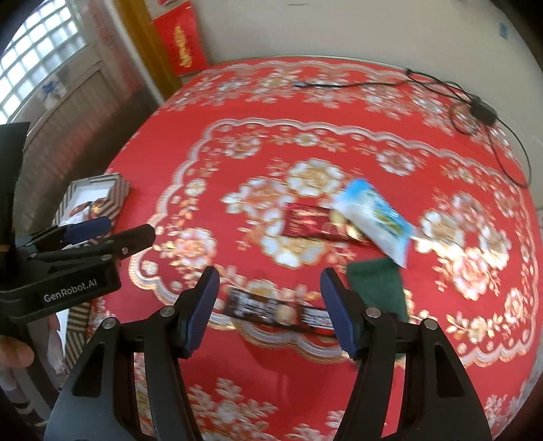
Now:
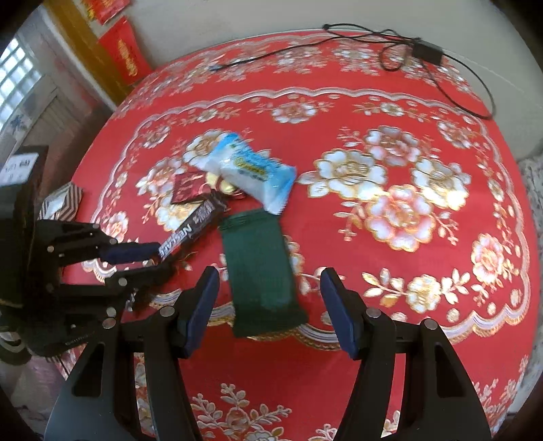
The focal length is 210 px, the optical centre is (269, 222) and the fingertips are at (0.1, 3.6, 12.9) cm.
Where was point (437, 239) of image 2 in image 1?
[488, 291]
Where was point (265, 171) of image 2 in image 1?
[403, 229]
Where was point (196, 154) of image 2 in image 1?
[304, 183]
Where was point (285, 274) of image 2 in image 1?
[402, 315]
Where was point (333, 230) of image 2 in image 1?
[433, 281]
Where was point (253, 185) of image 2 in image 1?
[385, 238]
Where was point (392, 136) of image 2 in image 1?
[467, 203]
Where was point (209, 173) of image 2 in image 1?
[335, 214]
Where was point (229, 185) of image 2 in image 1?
[356, 230]
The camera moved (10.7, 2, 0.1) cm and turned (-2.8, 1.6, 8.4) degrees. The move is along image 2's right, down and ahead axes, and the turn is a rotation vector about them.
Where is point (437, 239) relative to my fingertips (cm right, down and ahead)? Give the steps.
Match in image 1: (488, 291)
Lens distortion: too large to triangulate
Depth by eye ~ 12.5 cm
Right of the camera ~ 13.2 cm
Down from the camera ~ 1.4 cm
Offset = (right, down, depth) - fingertips = (13.2, 1.4, 12.5) - (0.1, 3.6, 12.9) = (13.1, -2.2, -0.4) cm
Between the fingers? no
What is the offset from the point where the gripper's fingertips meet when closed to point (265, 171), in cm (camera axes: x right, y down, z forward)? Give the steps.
Match in image 1: (403, 229)
Lens distortion: too large to triangulate
Depth by eye ~ 15.0 cm
Right of the camera = (x - centre x) * depth / focal length = (265 - 269) * 15.0 / 210 = -0.3 cm
Down from the camera = (y - centre y) * depth / focal length = (171 - 222) * 15.0 / 210 = -3.6 cm
Offset = (right, down, depth) - fingertips = (-0.3, -3.6, 15.0) - (0.1, 3.6, 12.9) = (-0.4, -7.2, 2.1) cm
Between the fingers? no
